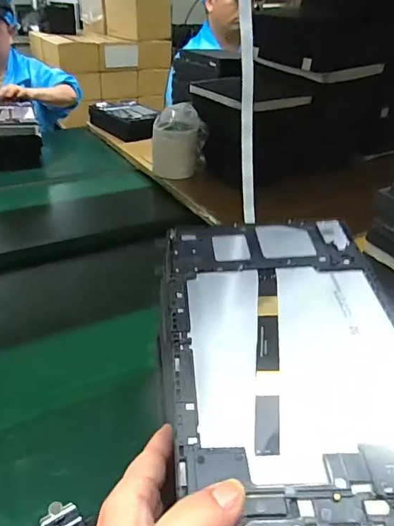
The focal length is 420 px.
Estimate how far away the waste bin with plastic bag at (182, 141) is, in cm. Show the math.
Edges: (179, 103), (179, 180)
True size ≈ 16.7 cm
Size in pixels = 180 − 103 = 77 px
Depth = focal length × true size ÷ size in pixels = 420 × 16.7 ÷ 77 = 91.1 cm
